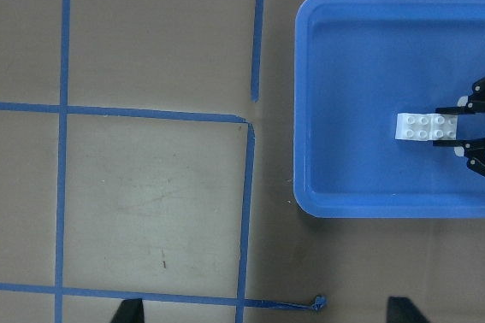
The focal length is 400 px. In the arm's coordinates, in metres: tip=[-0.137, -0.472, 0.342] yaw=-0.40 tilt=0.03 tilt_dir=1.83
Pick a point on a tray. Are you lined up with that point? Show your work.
Tray: at (389, 207)
Where the gripper would land: (252, 182)
Offset right in the picture ≈ 0.165 m
Offset up in the picture ≈ -0.027 m
Picture right, in the arm's axes = (cos(yaw), sin(yaw)) = (cos(-0.40), sin(-0.40)) = (0.921, -0.389)
Picture up, in the arm's axes = (-sin(yaw), cos(yaw)) = (0.389, 0.921)
Move = offset right × picture right + offset up × picture up = 0.165 × (0.921, -0.389) + (-0.027) × (0.389, 0.921) = (0.141, -0.089) m
Goal = tip + move = (-0.137, -0.472) + (0.141, -0.089) = (0.004, -0.561) m
Length of the move = √(0.141² + (-0.089)²) = 0.167 m
Lined up (within 0.02 m)? 0.167 ≥ 0.02, so no
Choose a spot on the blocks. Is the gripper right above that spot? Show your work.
Blocks: at (425, 126)
Where the gripper would land: (252, 182)
Offset right in the picture ≈ 0.209 m
Offset up in the picture ≈ 0.069 m
Picture right, in the arm's axes = (cos(yaw), sin(yaw)) = (cos(-0.40), sin(-0.40)) = (0.921, -0.389)
Picture up, in the arm's axes = (-sin(yaw), cos(yaw)) = (0.389, 0.921)
Move = offset right × picture right + offset up × picture up = 0.209 × (0.921, -0.389) + 0.069 × (0.389, 0.921) = (0.219, -0.018) m
Goal = tip + move = (-0.137, -0.472) + (0.219, -0.018) = (0.082, -0.490) m
Length of the move = √(0.219² + (-0.018)²) = 0.220 m
Lined up (within 0.02 m)? 0.220 ≥ 0.02, so no
